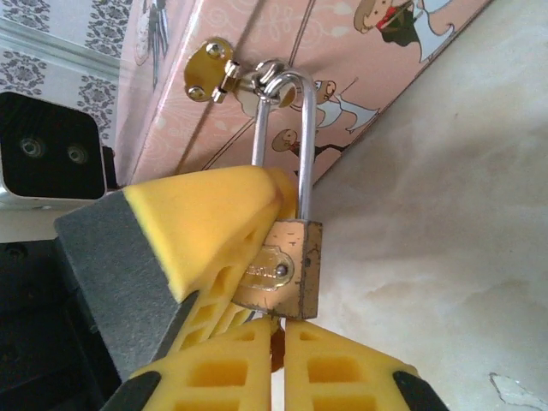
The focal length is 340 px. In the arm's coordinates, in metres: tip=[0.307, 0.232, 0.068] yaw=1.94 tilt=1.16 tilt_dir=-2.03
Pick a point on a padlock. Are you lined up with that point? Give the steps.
Padlock: at (287, 265)
Going straight down, the gripper lands at: (406, 329)
Error right in the picture ≈ 0.009 m (as if seen from straight overhead; perspective puts the point's pixel left of the landing spot)
Error up in the picture ≈ 0.018 m
Picture right, in the arm's axes = (cos(yaw), sin(yaw)) = (cos(1.94), sin(1.94)) = (-0.361, 0.933)
Picture up, in the arm's axes = (-sin(yaw), cos(yaw)) = (-0.933, -0.361)
Move = error right × picture right + error up × picture up = 0.009 × (-0.361, 0.933) + 0.018 × (-0.933, -0.361) = (-0.020, 0.002) m
New position = tip + move = (0.307, 0.232) + (-0.020, 0.002) = (0.287, 0.234) m
Distance to move = √((-0.020)² + 0.002²) = 0.02010 m
Lined up (within 0.02 m)? 0.02010 ≥ 0.02, so no
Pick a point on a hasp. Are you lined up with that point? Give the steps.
Hasp: at (210, 68)
Going straight down, the gripper lands at: (406, 329)
Error right in the picture ≈ -0.001 m
Error up in the picture ≈ 0.079 m
Picture right, in the arm's axes = (cos(yaw), sin(yaw)) = (cos(1.94), sin(1.94)) = (-0.361, 0.933)
Picture up, in the arm's axes = (-sin(yaw), cos(yaw)) = (-0.933, -0.361)
Move = error right × picture right + error up × picture up = -0.001 × (-0.361, 0.933) + 0.079 × (-0.933, -0.361) = (-0.073, -0.029) m
New position = tip + move = (0.307, 0.232) + (-0.073, -0.029) = (0.234, 0.203) m
Distance to move = √((-0.073)² + (-0.029)²) = 0.079 m
Lined up (within 0.02 m)? 0.079 ≥ 0.02, so no
